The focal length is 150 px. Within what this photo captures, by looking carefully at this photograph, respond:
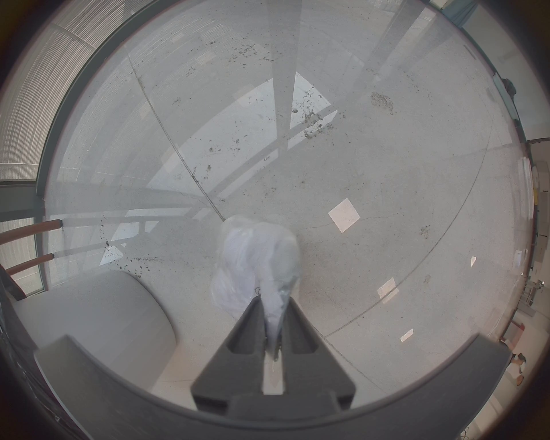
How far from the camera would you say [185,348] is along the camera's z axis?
0.693ft

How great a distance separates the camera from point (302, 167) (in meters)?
0.173

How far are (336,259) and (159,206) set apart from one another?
10.33 inches

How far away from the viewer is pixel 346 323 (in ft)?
0.608

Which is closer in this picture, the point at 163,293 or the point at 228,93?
the point at 228,93

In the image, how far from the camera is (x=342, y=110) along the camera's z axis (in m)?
0.158

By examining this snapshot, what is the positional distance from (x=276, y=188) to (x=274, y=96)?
127mm

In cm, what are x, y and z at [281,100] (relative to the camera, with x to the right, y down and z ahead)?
(1.2, -15.8, 16.2)

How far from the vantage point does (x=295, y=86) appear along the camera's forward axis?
15.7 centimetres

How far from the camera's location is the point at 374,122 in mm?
155

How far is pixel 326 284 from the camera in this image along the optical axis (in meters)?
0.184

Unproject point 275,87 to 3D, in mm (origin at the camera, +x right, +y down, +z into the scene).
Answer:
(4, -181, 160)

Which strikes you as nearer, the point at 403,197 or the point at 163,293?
the point at 403,197

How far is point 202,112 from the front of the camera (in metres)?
0.170

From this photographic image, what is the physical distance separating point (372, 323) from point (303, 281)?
14.8 cm

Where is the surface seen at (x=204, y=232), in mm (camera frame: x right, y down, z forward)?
(-92, 16, 190)

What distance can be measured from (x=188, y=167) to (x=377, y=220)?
0.265 metres

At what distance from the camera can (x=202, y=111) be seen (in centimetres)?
17.0

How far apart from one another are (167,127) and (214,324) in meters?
0.319

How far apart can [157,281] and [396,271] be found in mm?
381
